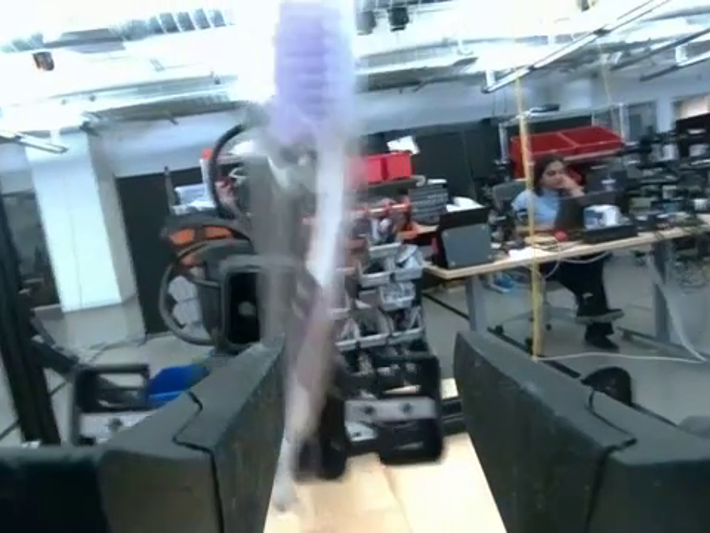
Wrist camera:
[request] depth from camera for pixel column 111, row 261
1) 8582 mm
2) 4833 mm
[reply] 2) 4833 mm
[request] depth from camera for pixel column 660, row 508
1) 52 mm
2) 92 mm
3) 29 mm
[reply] 1) 52 mm
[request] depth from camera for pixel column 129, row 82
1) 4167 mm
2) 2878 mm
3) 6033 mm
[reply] 1) 4167 mm
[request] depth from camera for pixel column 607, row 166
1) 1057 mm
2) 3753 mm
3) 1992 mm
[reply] 2) 3753 mm
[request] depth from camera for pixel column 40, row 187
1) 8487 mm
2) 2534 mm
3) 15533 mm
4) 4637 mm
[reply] 4) 4637 mm
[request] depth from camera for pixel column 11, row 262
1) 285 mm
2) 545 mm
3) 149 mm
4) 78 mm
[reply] 2) 545 mm
